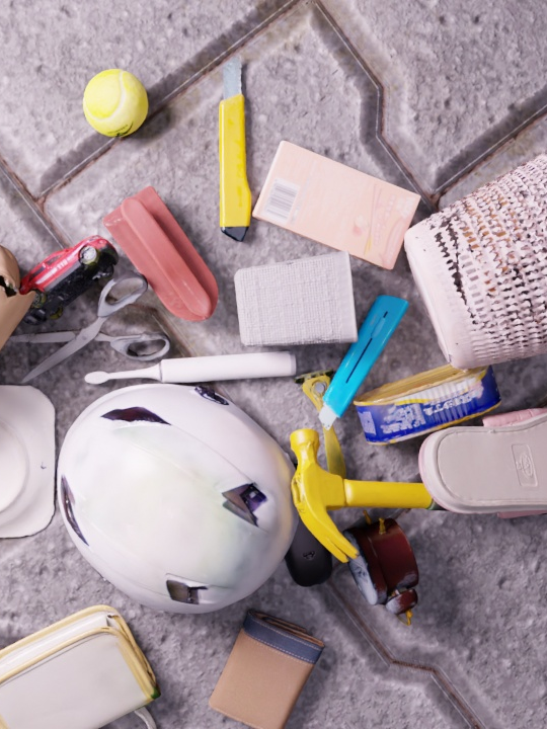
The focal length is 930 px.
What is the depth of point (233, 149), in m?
0.960
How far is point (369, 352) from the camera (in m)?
0.964
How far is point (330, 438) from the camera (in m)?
0.974
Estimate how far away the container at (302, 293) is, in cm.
94.0
